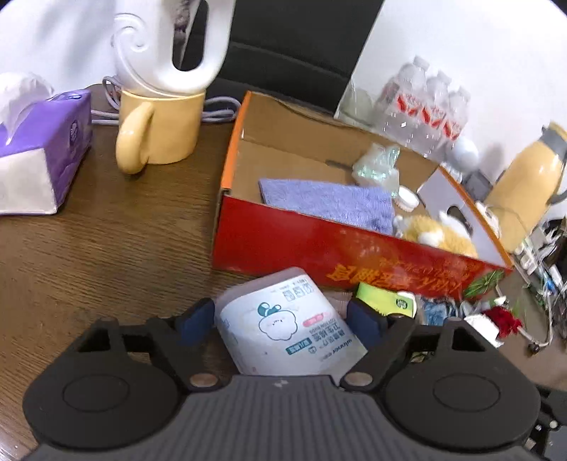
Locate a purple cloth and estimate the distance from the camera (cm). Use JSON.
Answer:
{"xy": [330, 201], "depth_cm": 26.4}

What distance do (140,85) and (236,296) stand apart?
21.4 cm

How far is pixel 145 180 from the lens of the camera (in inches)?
9.24

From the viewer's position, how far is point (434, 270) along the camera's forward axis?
205 millimetres

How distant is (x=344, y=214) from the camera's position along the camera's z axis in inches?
9.95

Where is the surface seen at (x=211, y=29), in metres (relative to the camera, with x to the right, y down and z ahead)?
(-0.072, -0.209, 0.198)

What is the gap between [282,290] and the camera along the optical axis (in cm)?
13.5

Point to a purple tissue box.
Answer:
(42, 152)

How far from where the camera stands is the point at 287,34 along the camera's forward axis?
303 mm

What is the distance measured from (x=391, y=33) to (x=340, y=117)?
8.50 inches

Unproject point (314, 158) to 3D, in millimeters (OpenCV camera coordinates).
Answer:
(47, -116, 373)

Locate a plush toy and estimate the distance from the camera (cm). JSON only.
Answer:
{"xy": [436, 230], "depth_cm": 23.8}

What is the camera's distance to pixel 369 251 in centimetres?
18.2

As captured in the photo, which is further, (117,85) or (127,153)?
(117,85)

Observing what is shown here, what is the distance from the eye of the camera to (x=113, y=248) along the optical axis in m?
0.174

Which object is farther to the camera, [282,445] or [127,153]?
[127,153]

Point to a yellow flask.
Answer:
(528, 184)

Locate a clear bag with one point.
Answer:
[379, 167]

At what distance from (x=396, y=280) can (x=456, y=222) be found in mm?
157

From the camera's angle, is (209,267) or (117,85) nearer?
(209,267)

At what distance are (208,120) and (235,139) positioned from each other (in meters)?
0.195

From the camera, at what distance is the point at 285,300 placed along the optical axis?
13.1cm

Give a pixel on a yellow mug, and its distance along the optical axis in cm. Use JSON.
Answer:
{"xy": [160, 131], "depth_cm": 22.8}
